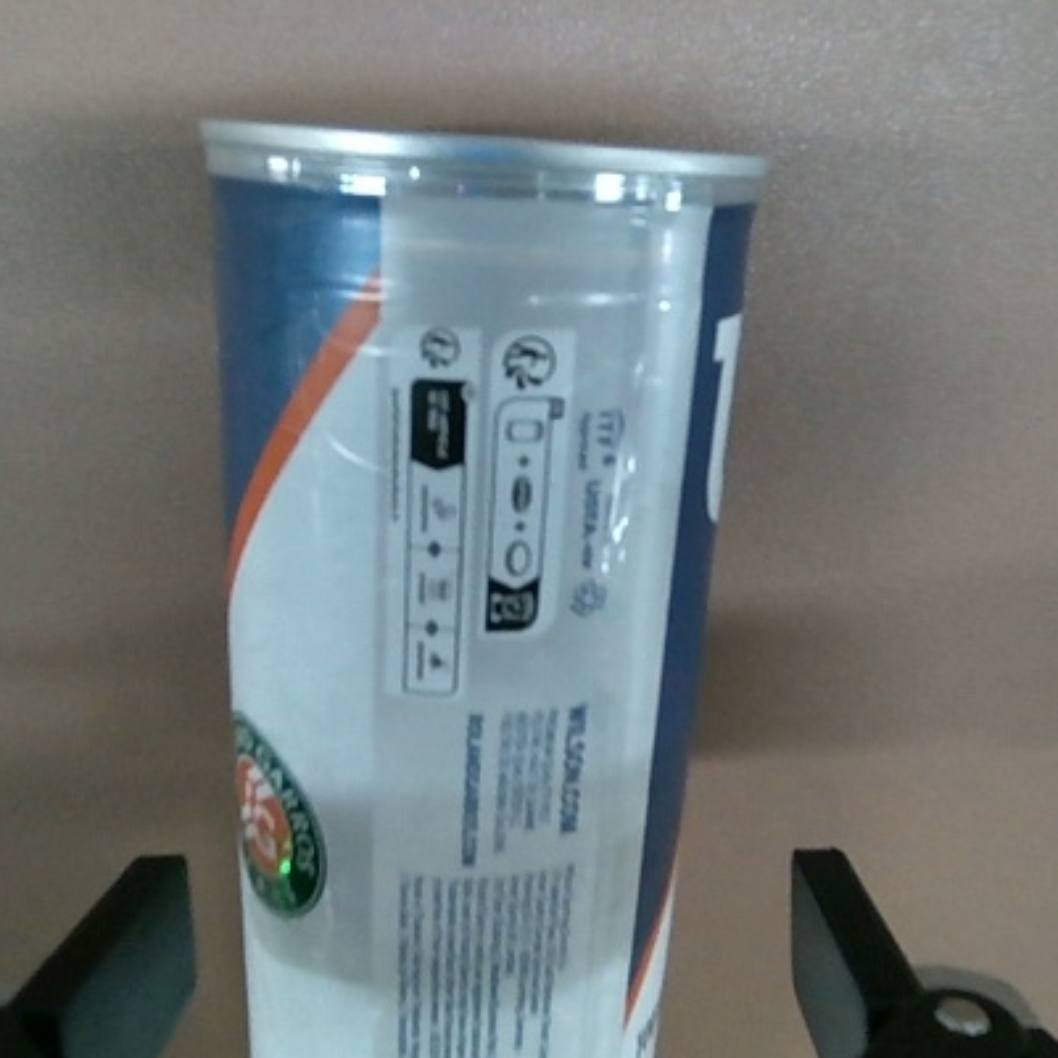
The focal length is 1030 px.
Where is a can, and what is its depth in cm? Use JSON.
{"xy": [476, 626], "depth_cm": 12.2}
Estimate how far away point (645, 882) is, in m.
0.146
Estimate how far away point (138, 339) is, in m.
0.186
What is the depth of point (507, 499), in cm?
11.8
